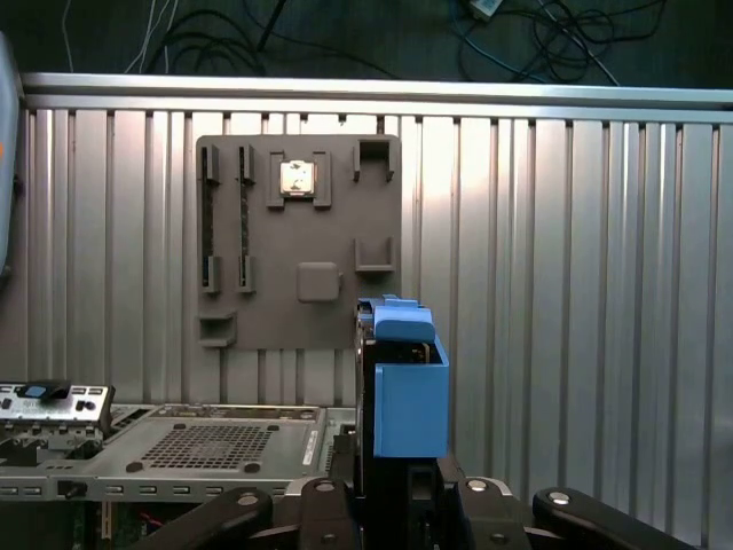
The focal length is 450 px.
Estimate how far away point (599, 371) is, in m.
0.479
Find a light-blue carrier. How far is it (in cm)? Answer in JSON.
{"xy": [408, 401], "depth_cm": 11.3}
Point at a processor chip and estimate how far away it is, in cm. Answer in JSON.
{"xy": [296, 179], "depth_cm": 44.9}
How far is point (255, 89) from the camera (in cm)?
46.9
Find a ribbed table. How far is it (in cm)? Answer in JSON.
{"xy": [572, 287], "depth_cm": 47.8}
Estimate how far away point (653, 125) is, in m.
0.477
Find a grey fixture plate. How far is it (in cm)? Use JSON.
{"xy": [298, 242], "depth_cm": 46.2}
